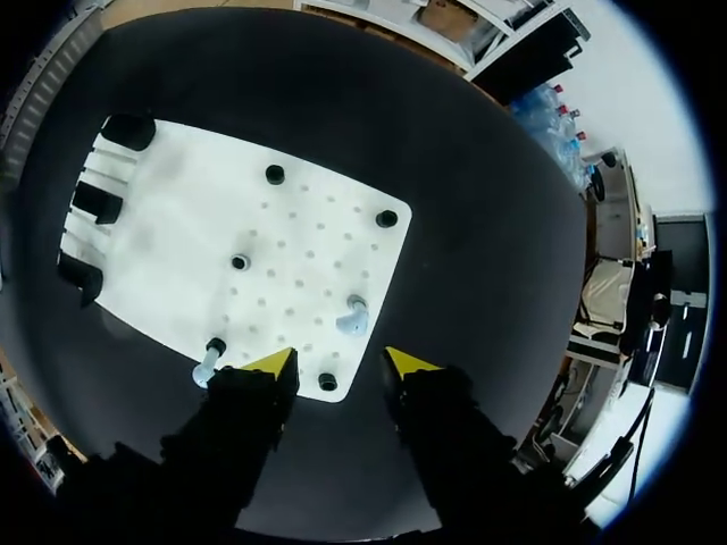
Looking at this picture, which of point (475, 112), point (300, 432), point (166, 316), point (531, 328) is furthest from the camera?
point (531, 328)

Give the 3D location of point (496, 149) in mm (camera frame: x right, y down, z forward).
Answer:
(158, -124, 200)

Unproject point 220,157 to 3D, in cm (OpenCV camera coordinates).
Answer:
(-8.8, -7.4, 13.7)

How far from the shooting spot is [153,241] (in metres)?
0.127

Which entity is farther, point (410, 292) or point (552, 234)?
point (552, 234)

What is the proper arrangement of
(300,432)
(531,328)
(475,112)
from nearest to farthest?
1. (300,432)
2. (475,112)
3. (531,328)

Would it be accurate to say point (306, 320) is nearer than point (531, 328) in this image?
Yes

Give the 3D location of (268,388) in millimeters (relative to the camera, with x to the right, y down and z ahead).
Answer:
(-27, 42, 70)

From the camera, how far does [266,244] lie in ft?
0.483

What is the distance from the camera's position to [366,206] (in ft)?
0.532

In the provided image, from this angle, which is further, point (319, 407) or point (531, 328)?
point (531, 328)

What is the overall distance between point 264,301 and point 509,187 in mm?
254

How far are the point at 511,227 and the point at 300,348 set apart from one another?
0.746 ft

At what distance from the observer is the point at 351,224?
16.0cm

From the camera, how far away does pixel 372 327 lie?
167 millimetres

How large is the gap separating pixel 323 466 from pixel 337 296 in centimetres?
16.9

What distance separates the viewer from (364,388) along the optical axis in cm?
17.1

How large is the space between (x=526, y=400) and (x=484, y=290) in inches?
8.81

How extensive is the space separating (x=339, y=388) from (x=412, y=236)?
12.7cm

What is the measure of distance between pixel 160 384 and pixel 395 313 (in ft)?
0.664

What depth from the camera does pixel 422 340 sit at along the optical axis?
18.2 centimetres

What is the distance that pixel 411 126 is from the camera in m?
0.175

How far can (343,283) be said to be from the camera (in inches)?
6.30
